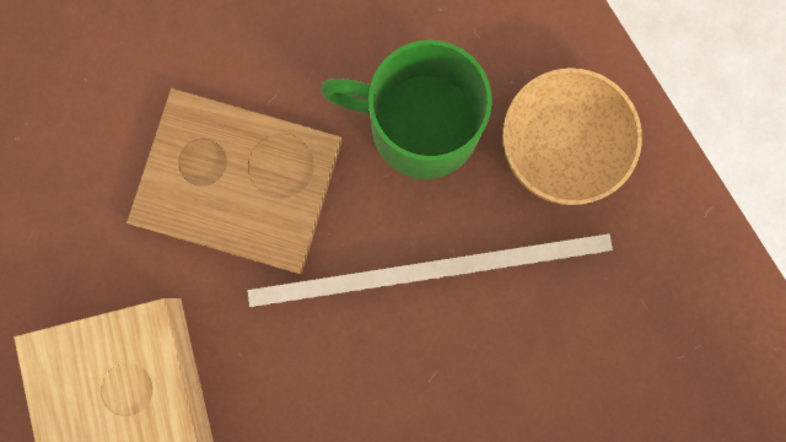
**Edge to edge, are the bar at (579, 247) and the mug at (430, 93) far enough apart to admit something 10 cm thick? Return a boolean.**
False

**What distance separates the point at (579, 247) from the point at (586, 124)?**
About 10 cm

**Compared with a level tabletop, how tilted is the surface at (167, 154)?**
About 0°

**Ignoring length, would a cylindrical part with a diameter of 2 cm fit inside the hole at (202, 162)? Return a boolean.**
True

